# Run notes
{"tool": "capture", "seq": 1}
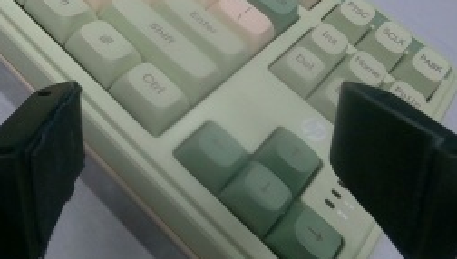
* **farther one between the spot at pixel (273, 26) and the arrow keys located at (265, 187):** the spot at pixel (273, 26)
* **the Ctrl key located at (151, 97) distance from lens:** 12cm
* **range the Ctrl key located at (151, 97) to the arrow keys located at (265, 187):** 5cm
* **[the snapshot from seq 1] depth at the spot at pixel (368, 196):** 9cm
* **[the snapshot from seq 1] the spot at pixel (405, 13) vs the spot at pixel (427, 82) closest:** the spot at pixel (427, 82)
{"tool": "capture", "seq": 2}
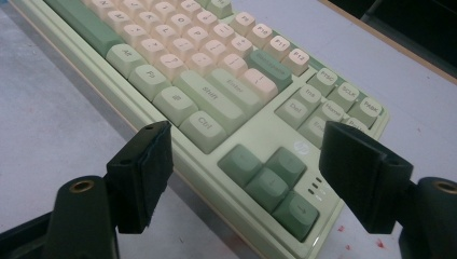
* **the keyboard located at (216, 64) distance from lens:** 17cm
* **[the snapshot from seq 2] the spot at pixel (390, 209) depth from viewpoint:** 7cm
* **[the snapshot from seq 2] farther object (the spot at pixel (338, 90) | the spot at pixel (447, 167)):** the spot at pixel (447, 167)
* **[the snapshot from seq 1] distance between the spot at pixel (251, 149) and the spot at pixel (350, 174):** 4cm
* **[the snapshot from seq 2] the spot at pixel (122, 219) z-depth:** 7cm
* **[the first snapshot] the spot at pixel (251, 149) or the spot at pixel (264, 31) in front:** the spot at pixel (251, 149)
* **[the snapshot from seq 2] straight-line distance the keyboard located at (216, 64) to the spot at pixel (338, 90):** 9cm
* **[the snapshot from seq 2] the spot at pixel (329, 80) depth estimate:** 17cm
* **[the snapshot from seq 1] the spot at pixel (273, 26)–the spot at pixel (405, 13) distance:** 16cm
